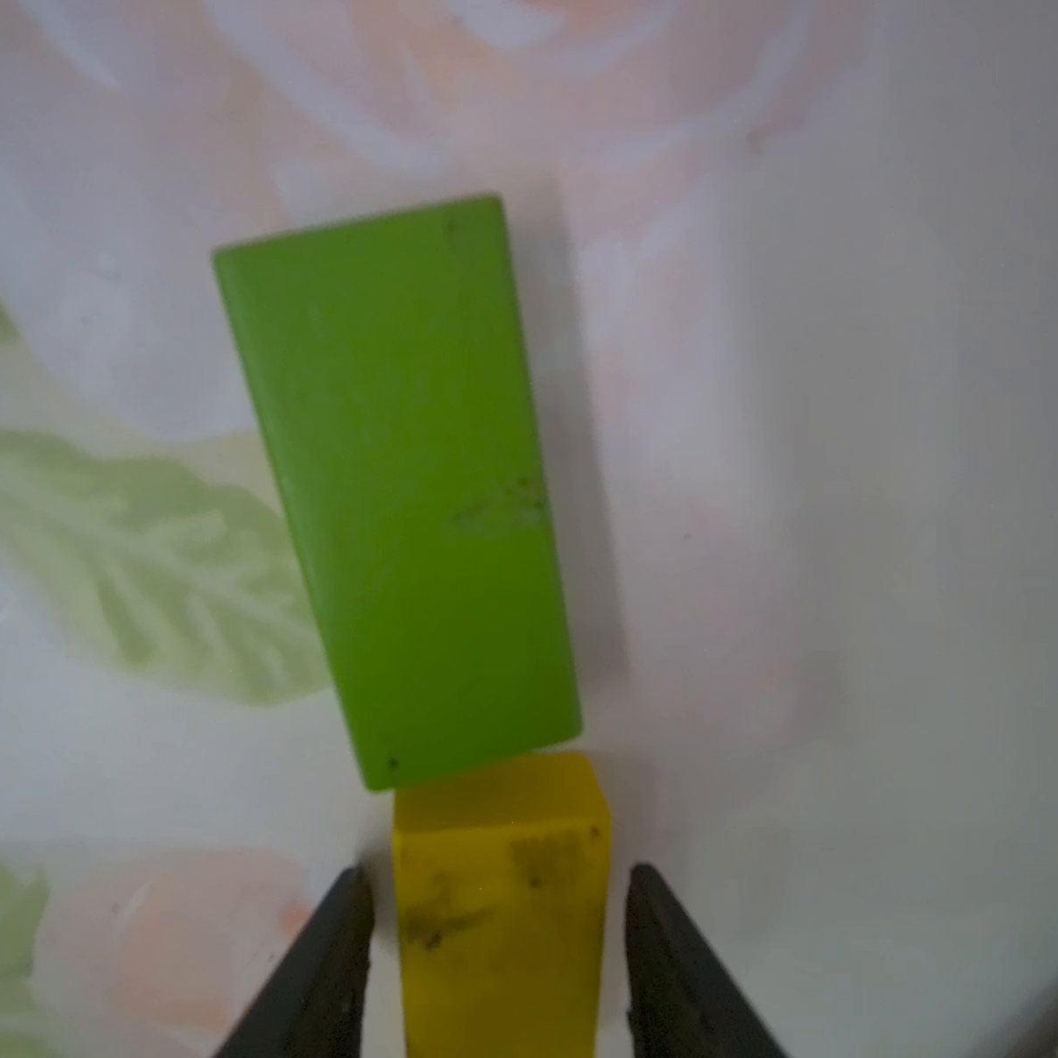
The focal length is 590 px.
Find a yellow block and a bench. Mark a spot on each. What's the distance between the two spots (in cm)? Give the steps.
Yellow block: pixel (501, 916), depth ~ 8.5 cm
Bench: pixel (948, 458), depth ~ 9.2 cm
Difference across the image ~ 9.4 cm
Depth difference = 9.2 - 8.5 = 0.7 cm
Total distance = sqrt(difference across the image**2 + depth difference**2) = sqrt(9.4**2 + 0.7**2) = 9.4 cm
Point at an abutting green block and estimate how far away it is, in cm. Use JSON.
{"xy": [398, 495], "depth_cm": 7.1}
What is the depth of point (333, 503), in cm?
7.0
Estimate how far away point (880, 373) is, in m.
0.09
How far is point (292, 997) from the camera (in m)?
0.07
